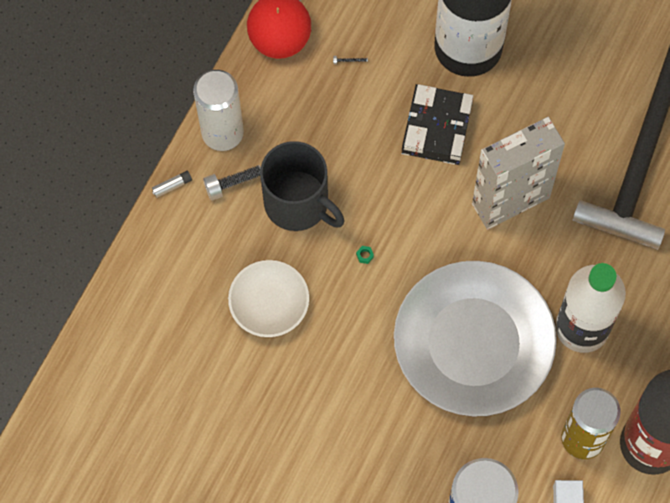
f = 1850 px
distance camera to the bowl at (268,298): 7.4 feet.
the battery at (172,184) depth estimate: 7.5 feet.
range the bowl at (268,298) to the can at (219,110): 0.8 feet.
the surface at (425,140) distance from the battery at (172,184): 1.0 feet.
